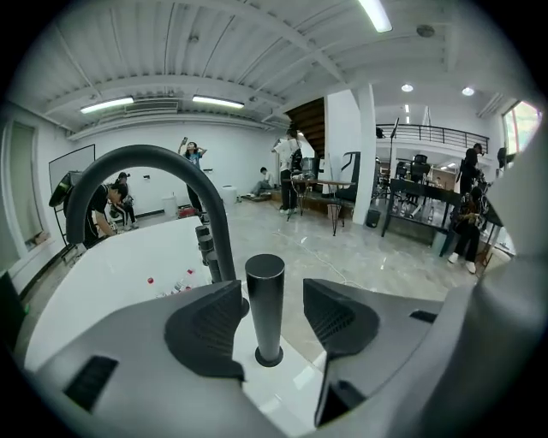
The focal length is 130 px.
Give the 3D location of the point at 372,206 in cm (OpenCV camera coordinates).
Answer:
(191.0, -22.0, 214.9)

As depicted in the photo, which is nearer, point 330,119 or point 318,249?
point 318,249

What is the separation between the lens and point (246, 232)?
200.6 cm

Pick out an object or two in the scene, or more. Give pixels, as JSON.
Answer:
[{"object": "arched black faucet", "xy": [145, 162]}]

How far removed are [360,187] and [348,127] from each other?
1.700 m

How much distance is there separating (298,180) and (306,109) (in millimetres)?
2707

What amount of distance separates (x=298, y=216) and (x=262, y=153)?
10.781 ft

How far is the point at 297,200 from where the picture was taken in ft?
9.786

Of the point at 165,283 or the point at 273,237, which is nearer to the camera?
the point at 165,283

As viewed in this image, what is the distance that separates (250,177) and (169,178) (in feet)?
8.781

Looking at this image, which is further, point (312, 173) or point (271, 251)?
point (312, 173)

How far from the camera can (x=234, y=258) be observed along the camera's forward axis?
4.521 feet

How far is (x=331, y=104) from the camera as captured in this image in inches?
87.45

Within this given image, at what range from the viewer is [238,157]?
4.142 m

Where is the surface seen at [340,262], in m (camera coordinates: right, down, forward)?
(0.706, 0.469, 1.237)

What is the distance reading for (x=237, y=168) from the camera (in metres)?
4.234

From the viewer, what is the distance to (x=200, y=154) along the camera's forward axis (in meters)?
2.538

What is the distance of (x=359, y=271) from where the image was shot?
3.534ft
